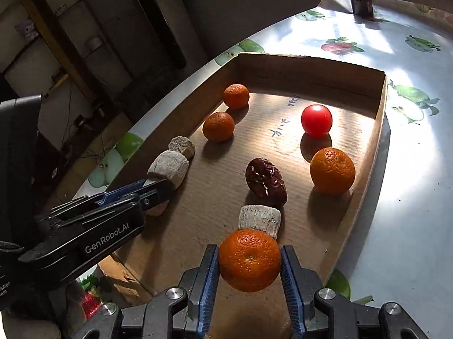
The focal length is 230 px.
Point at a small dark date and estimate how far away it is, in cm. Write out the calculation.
Pixel: (264, 178)
Opposite edges: (255, 194), (279, 170)
Apparent span = √((279 - 255)² + (194 - 170)²) = 34 px
Physical span ≈ 2.4 cm
Distance from the camera = focal length · physical span / apparent span = 230 · 2.4 / 34 = 16.2 cm
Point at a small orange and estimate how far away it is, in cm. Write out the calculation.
Pixel: (219, 125)
Opposite edges: (213, 141), (223, 112)
Apparent span = √((223 - 213)² + (141 - 112)²) = 31 px
Physical span ≈ 3.1 cm
Distance from the camera = focal length · physical span / apparent span = 230 · 3.1 / 31 = 23.0 cm
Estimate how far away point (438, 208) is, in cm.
13.5
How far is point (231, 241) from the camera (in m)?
0.113
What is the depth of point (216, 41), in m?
1.617
